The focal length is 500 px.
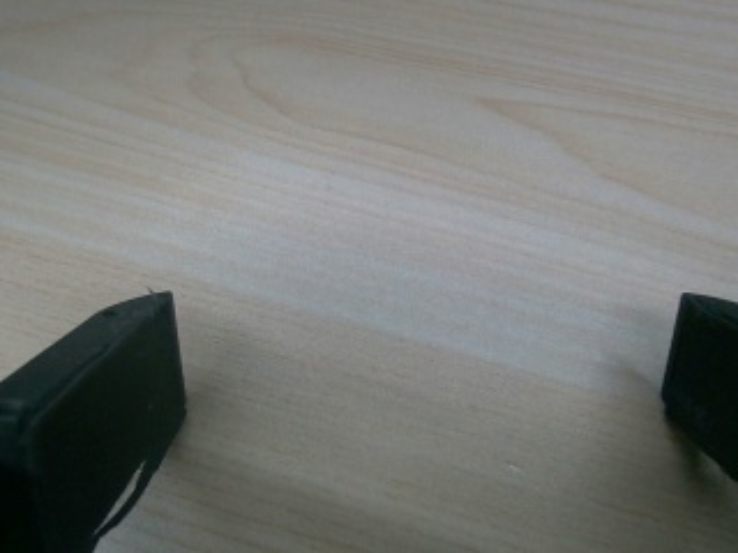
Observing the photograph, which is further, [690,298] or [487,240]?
[487,240]

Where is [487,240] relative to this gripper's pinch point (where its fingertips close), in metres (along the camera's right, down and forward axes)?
(0.016, -0.014, 0.001)

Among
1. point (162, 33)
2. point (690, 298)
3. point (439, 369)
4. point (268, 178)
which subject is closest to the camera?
point (690, 298)

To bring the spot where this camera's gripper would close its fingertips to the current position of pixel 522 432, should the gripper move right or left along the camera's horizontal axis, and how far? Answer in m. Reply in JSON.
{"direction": "right", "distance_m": 0.018}

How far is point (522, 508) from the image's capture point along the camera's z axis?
88mm

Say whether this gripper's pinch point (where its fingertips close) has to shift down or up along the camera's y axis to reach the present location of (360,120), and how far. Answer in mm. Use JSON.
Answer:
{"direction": "up", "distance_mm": 47}

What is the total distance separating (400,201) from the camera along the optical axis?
0.387 feet

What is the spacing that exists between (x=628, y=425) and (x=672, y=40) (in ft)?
0.371

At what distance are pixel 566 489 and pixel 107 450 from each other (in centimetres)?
7.5

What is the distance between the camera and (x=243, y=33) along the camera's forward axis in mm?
146

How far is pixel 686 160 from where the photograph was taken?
12.1 cm

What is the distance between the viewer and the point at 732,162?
0.121m

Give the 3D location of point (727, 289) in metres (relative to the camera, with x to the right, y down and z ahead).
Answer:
(0.077, 0.003, 0.106)

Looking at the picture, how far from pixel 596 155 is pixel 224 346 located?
0.098 m

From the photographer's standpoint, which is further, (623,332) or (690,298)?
(623,332)

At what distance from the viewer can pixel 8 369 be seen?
3.98 inches

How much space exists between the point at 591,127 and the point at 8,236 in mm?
143

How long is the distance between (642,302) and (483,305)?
3.4 centimetres

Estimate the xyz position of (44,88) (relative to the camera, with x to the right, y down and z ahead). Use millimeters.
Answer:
(-88, -51, 137)

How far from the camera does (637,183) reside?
0.390 feet

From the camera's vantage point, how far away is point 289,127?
12.9cm

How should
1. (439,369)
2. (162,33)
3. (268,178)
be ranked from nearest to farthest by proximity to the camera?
(439,369) < (268,178) < (162,33)

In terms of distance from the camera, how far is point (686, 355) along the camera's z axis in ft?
0.257

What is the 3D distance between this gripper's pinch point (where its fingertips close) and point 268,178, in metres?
0.047

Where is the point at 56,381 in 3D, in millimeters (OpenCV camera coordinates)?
(-36, 12, 57)

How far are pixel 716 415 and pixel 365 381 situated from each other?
0.058 metres

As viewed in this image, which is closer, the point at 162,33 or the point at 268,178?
the point at 268,178
